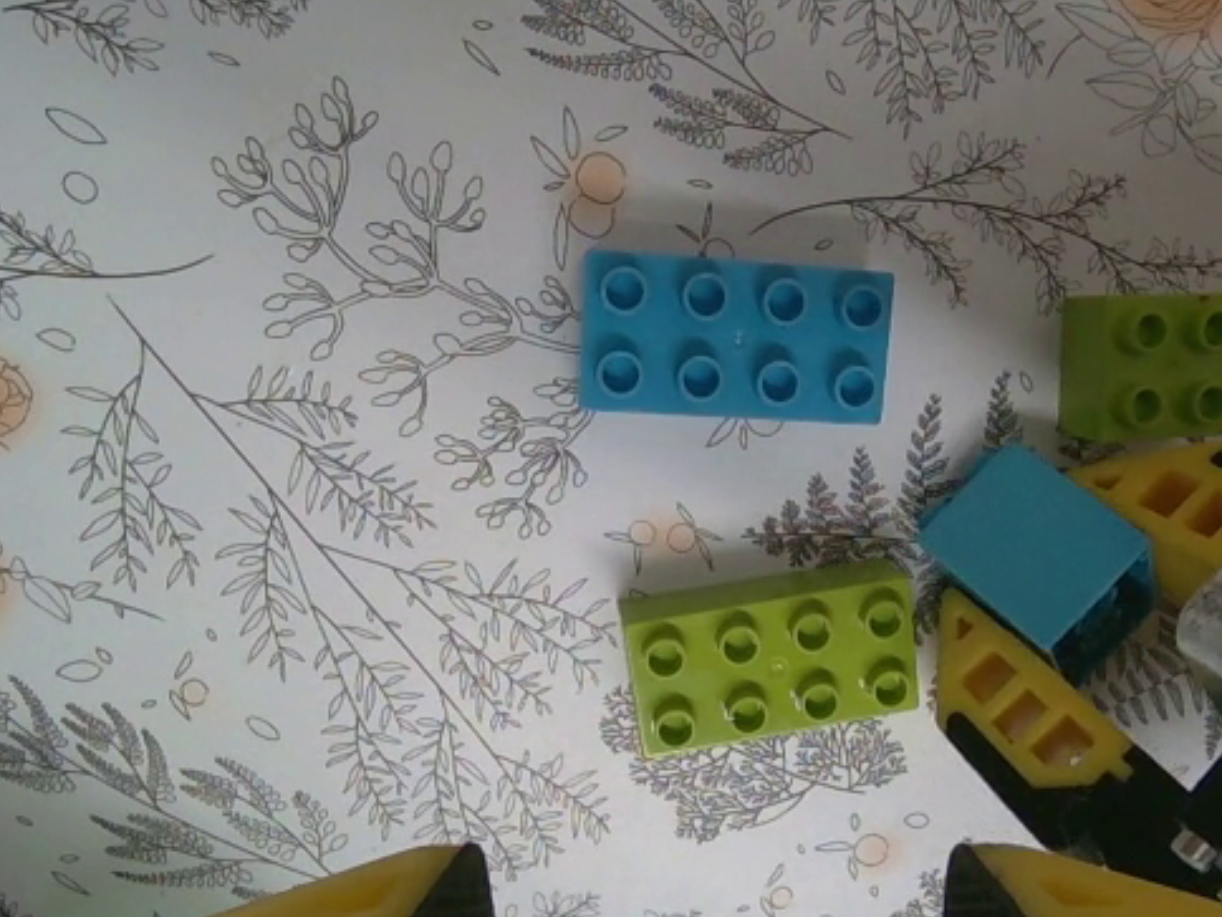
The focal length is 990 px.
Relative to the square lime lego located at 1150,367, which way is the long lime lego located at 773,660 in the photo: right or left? left
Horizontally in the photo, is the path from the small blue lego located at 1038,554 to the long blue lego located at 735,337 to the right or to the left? left
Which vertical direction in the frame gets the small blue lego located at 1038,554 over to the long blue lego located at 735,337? up
